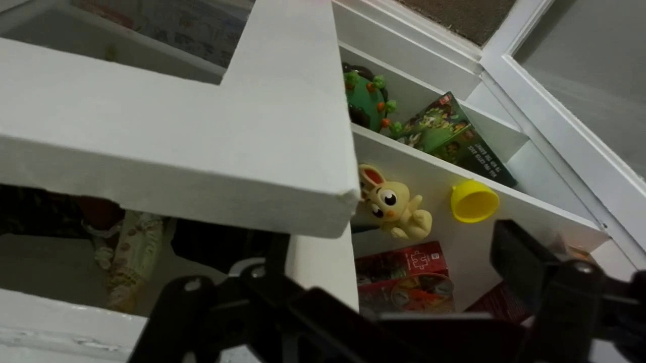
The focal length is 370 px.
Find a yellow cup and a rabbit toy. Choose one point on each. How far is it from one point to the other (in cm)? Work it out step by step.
Yellow cup: at (473, 202), depth ≈ 49.3 cm
Rabbit toy: at (396, 207), depth ≈ 46.6 cm
Offset in the image plane ≈ 10.8 cm
Depth offset = 49.3 - 46.6 = 2.7 cm
Straight-line distance = √(offset in the image plane² + depth offset²) = √(10.8² + 2.7²) = 11.1 cm
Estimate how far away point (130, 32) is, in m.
0.360
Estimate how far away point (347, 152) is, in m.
0.145
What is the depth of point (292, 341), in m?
0.095
